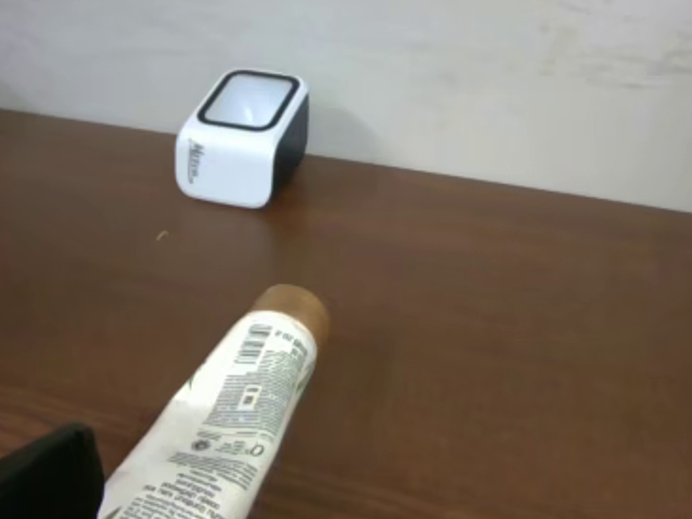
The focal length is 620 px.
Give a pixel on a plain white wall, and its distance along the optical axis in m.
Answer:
[558, 8], 0.519 m

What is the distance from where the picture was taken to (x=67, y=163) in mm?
616

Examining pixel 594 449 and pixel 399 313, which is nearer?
pixel 594 449

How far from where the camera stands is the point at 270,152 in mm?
516

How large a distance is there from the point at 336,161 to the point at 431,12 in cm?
18.1

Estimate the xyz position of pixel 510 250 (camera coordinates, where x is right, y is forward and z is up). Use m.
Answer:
(0.137, 0.501, 0.007)

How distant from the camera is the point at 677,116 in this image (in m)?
0.534

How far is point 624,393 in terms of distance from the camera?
1.179 ft

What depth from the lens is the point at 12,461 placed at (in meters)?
0.082

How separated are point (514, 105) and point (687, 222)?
19.9cm

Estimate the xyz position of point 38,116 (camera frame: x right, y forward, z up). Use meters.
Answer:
(-0.350, 0.728, 0.165)

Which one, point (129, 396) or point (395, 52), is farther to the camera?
point (395, 52)

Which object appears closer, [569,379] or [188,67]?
[569,379]

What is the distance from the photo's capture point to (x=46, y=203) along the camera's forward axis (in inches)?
21.43

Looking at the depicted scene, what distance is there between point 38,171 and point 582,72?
0.514 m

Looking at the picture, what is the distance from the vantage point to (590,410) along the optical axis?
348 mm

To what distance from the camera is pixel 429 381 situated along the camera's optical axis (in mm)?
366

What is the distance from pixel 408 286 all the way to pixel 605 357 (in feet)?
0.473
